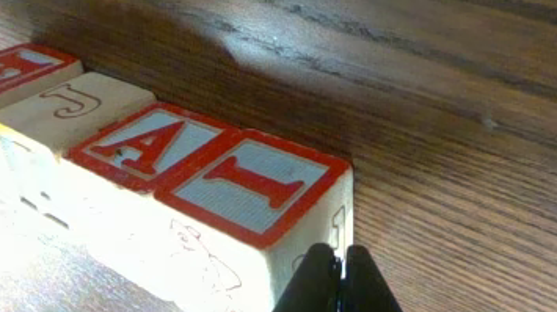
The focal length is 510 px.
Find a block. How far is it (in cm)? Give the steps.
Location: (43, 124)
Opposite edges: (15, 186), (95, 73)
Size in the image = sqrt((95 - 15)^2 + (186 - 73)^2) = 138 px
True size ≈ 3.5 cm
Depth = focal length * true size / size in the image = 510 * 3.5 / 138 = 12.9 cm
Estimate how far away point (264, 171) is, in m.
0.104
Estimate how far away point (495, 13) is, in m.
0.079
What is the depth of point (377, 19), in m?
0.091
